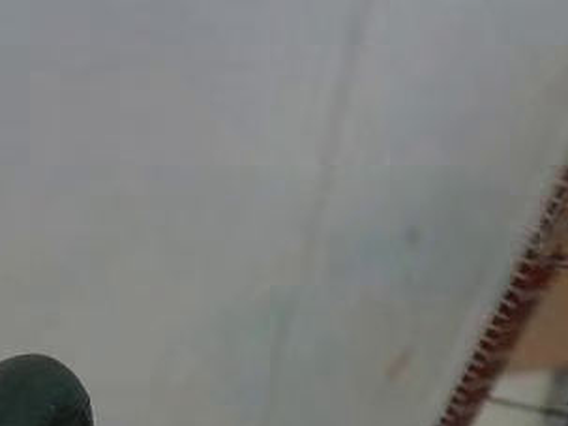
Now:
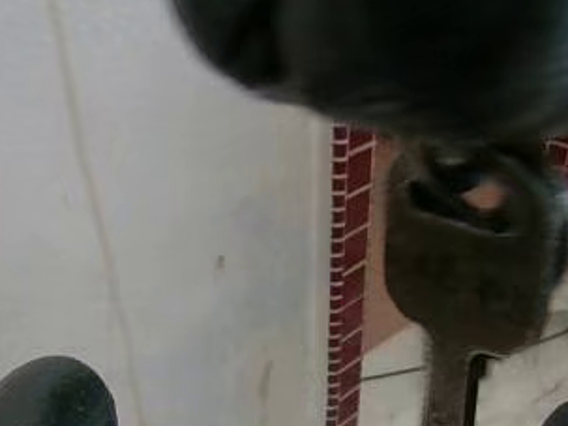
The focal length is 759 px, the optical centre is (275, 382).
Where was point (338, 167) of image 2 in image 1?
[560, 192]
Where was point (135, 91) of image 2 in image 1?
[415, 45]
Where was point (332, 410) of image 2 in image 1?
[446, 418]
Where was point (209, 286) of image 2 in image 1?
[392, 255]
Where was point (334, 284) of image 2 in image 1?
[505, 302]
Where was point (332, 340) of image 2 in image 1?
[478, 354]
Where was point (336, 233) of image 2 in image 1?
[529, 254]
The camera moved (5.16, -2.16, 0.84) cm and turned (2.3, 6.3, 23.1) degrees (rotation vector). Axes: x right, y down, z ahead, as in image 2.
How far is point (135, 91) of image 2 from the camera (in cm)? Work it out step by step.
Match in image 1: (415, 45)
Lens distortion: small
Without the rotation = (415, 45) rotated by (-2.3, -6.3, -23.1) degrees = (197, 71)
Disparity in x = 197 − 135 = 62 px
Pixels from centre = 197 − 275 = -78 px
Depth = (focal length × move right − pixels from centre × move ahead) ÷ disparity = (759 × 5.16 − (-78) × 0.84) ÷ 62 = (3916.44 − (-65.52)) ÷ 62 = 3981.96 ÷ 62 = 64.2 cm
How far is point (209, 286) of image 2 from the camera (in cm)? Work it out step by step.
Match in image 1: (392, 255)
Lens distortion: small
Without the rotation = (392, 255) rotated by (-2.3, -6.3, -23.1) degrees = (257, 267)
Disparity in x = 257 − 209 = 48 px
Pixels from centre = 257 − 275 = -18 px
Depth = (focal length × move right − pixels from centre × move ahead) ÷ disparity = (759 × 5.16 − (-18) × 0.84) ÷ 48 = (3916.44 − (-15.12)) ÷ 48 = 3931.56 ÷ 48 = 81.9 cm
